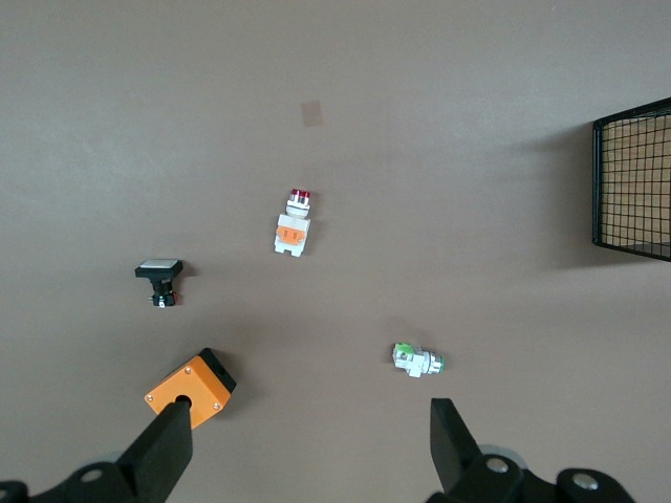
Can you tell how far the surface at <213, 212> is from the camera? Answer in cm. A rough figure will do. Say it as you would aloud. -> Fifty-three centimetres.
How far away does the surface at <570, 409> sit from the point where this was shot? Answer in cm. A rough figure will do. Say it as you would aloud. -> Fifty-six centimetres.
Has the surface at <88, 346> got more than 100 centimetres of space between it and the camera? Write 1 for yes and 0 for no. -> 0
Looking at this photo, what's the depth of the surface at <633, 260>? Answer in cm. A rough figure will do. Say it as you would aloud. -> Fifty-two centimetres.
